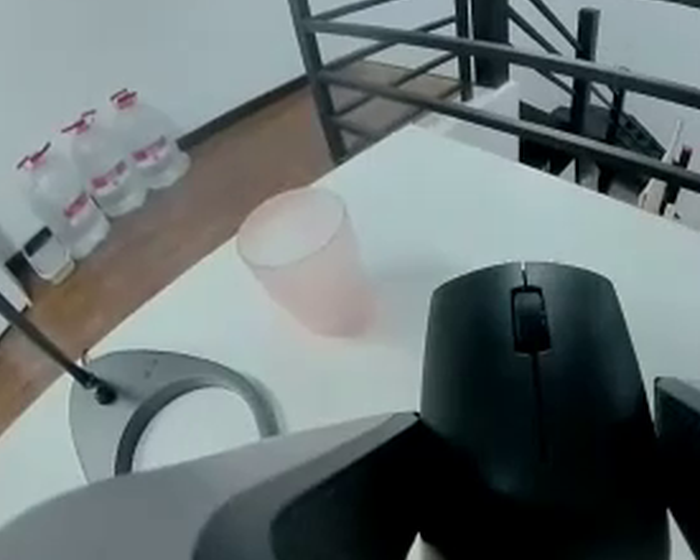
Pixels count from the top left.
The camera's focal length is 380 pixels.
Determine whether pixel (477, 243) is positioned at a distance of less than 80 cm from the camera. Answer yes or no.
Yes.
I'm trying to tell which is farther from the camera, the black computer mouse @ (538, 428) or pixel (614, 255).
I think pixel (614, 255).
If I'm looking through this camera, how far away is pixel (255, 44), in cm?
Roughly 234.7 cm from the viewpoint.
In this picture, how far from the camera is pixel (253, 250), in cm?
28.3 cm, roughly.
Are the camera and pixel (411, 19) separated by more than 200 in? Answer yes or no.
No.
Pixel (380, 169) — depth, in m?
0.466 m.
